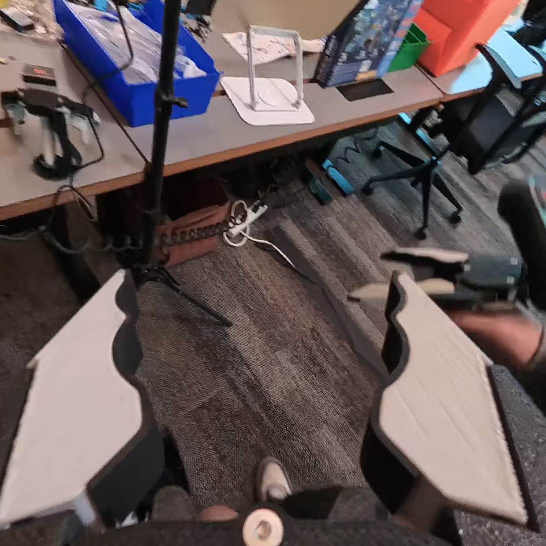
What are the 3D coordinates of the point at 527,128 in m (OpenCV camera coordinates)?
(1.124, -0.621, 1.653)

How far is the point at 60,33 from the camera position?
2.634 feet

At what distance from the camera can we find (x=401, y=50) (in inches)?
49.39

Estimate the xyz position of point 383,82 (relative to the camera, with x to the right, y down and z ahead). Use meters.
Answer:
(0.376, -0.635, 1.281)

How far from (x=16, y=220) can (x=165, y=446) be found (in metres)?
0.757

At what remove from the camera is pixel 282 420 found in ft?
4.015

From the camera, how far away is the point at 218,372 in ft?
4.058

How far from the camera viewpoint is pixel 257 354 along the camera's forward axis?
1326mm

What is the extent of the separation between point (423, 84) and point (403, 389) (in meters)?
1.588

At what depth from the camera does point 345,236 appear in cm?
184.1

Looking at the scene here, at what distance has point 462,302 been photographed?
0.326 meters

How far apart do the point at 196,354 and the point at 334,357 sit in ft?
1.858

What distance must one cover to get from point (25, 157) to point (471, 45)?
1581 mm

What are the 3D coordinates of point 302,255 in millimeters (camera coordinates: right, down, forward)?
(135, -65, 1669)

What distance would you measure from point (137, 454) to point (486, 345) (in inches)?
13.99

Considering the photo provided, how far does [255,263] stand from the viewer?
1545 mm

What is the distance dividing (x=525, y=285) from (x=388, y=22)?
1044 millimetres

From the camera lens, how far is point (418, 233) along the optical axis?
2.003 m
